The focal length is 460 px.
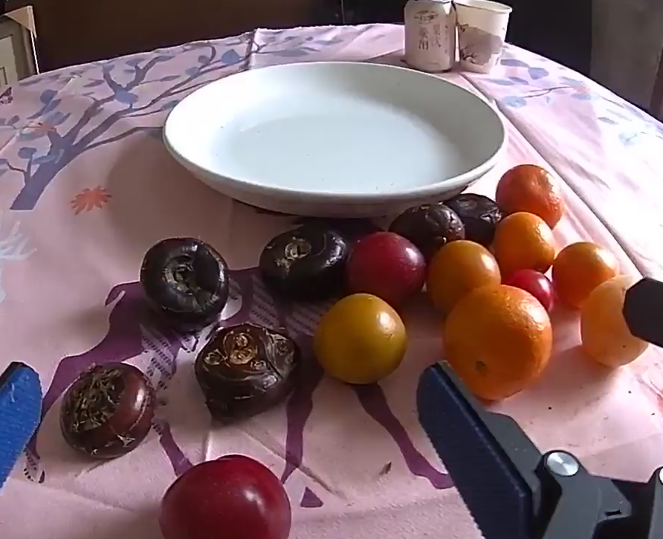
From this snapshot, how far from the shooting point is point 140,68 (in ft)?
1.747

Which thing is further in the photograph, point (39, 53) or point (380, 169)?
point (39, 53)

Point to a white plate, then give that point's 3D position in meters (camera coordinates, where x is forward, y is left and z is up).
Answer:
(334, 138), at (0.356, -0.004, 0.103)

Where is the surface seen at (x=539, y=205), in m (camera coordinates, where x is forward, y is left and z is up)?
(0.249, -0.124, 0.035)

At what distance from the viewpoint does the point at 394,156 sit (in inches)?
13.21

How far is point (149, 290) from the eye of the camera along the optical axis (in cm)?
20.0

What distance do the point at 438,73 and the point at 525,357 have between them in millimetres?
449

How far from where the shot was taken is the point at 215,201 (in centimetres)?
29.3

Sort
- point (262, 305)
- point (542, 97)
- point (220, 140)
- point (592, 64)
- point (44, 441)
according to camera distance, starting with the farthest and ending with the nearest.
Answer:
point (592, 64), point (542, 97), point (220, 140), point (262, 305), point (44, 441)

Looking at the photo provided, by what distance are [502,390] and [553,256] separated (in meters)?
0.093

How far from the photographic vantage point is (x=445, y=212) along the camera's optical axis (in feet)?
0.735

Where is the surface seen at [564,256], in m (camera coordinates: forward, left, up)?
(0.218, -0.123, 0.005)

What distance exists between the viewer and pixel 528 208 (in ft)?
0.821

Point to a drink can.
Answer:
(428,31)

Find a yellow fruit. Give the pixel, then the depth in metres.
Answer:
(360, 337), 0.176 metres

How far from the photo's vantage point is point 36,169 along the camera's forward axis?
0.336m

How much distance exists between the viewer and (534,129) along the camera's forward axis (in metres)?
0.384

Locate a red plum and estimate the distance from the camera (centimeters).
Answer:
(225,514), 11.0 centimeters

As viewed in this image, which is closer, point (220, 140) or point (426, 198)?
point (426, 198)

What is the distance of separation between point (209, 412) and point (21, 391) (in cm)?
9.9

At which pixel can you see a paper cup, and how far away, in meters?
(480, 33), 0.476 meters

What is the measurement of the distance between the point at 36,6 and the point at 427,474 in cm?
136.3
